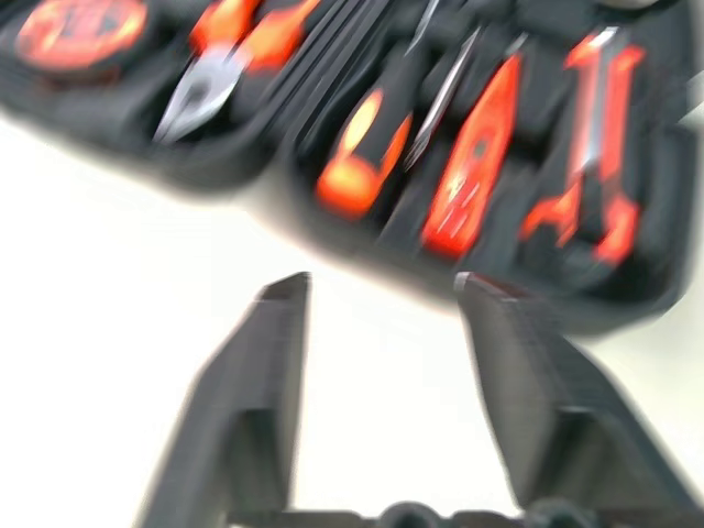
Check if pixel <200, 41> is closer to camera than pixel <649, 481>. Yes or no? No.
What is the depth value of pixel <382, 204>? About 15.3 cm.
dist pixel <199, 468> to pixel <524, 140>? About 17.2 cm.
Pixel <356, 128> — depth? About 15.7 cm.
From where the camera stands, is pixel <199, 468> or pixel <524, 140> closer? Pixel <199, 468>.
